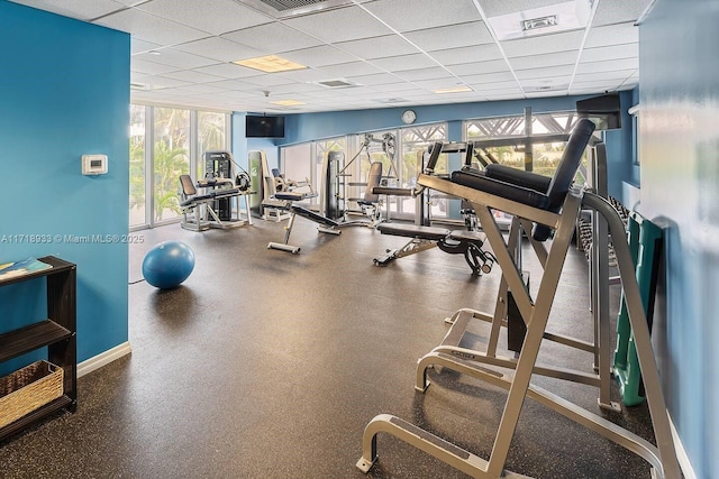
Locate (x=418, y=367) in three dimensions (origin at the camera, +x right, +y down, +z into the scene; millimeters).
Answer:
(344, 747, 2420)

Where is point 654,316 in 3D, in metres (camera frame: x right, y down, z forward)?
(1.61, 0.42, 2.27)

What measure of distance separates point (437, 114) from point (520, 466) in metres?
7.23

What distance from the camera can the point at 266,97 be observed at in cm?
669

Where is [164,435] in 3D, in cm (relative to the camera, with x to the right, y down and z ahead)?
(-93, 94, 198)

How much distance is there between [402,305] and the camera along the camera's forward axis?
12.6 ft

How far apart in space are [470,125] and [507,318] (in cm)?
622

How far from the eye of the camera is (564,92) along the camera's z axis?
256 inches

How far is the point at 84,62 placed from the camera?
2408mm

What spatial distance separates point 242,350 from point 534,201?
2.19 metres

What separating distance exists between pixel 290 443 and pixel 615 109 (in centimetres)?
274

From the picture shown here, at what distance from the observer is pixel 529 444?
1.93 metres

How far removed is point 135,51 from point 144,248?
3.28m

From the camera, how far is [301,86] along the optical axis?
5.75 m

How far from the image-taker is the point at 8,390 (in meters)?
2.10

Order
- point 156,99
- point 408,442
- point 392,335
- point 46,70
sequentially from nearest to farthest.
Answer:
point 408,442 < point 46,70 < point 392,335 < point 156,99

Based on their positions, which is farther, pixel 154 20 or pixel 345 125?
pixel 345 125

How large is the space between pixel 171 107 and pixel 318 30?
222 inches

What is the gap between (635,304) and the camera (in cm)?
148

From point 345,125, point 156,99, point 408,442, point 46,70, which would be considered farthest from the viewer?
point 345,125

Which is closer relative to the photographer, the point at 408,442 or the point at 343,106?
the point at 408,442

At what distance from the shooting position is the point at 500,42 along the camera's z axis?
3490 millimetres
